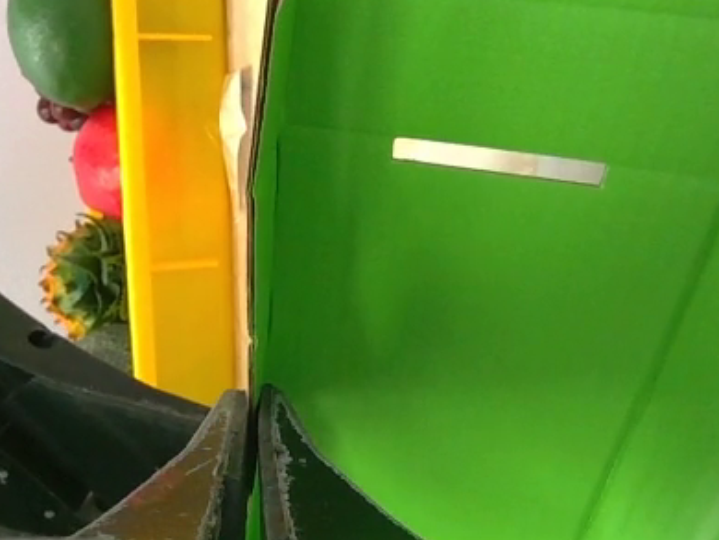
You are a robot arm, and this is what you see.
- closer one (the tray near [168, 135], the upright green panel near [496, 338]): The upright green panel.
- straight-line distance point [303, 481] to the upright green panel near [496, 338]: 6.9 centimeters.
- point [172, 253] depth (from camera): 40.0 centimeters.
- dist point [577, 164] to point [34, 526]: 16.9 centimeters.
